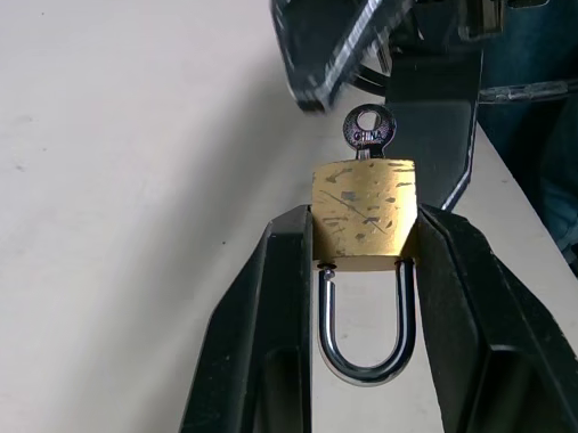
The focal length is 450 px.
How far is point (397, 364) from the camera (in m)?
0.086
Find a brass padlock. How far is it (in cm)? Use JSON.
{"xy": [365, 206], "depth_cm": 9.4}
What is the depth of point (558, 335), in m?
0.063
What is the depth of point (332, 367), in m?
0.088
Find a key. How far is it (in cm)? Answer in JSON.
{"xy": [369, 132], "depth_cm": 10.7}
